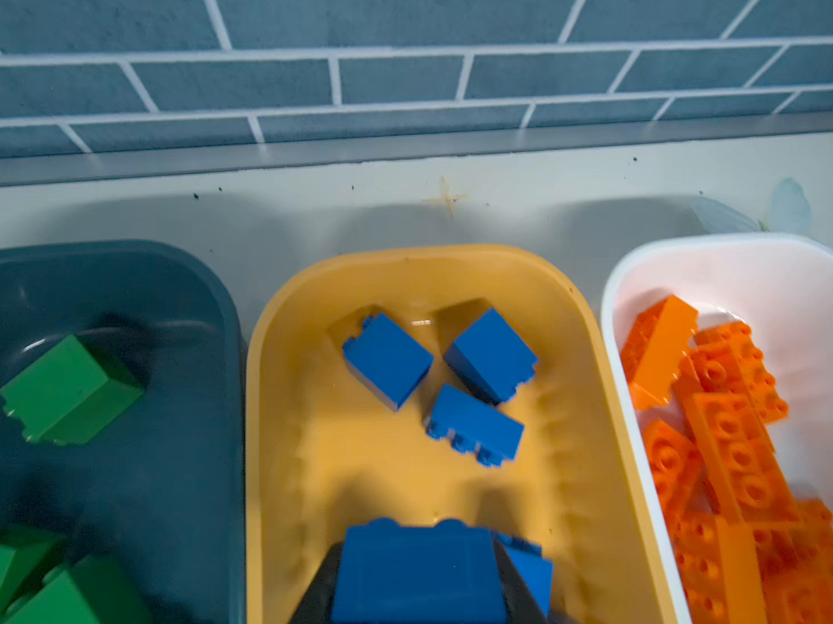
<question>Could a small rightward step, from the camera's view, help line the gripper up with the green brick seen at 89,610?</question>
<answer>no</answer>
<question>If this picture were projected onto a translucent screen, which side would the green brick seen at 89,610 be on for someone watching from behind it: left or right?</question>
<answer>right</answer>
